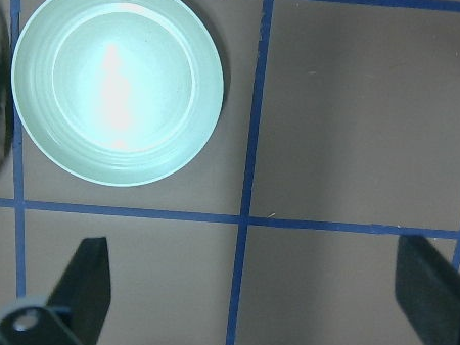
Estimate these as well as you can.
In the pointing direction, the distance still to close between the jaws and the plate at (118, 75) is 313 millimetres.
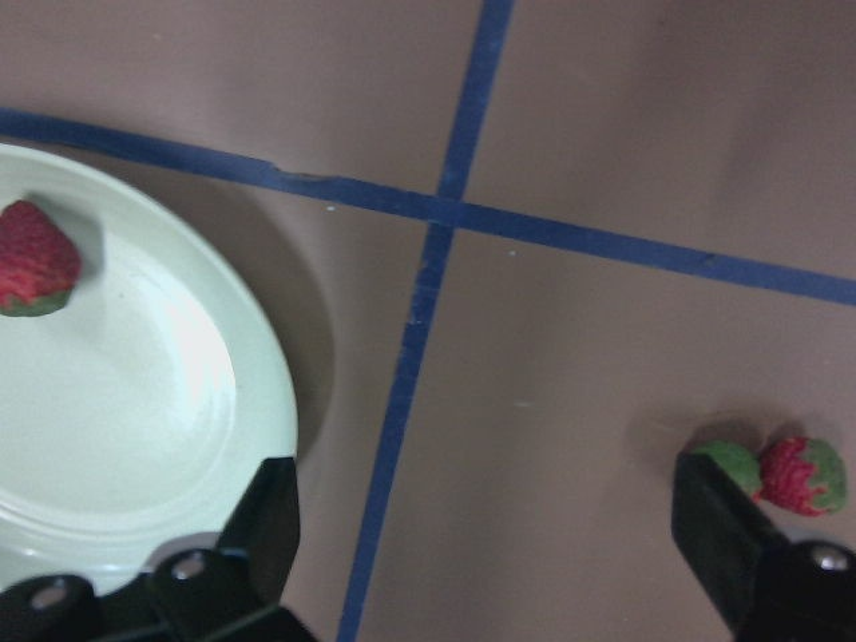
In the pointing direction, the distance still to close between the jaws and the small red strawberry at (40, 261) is 56 millimetres.
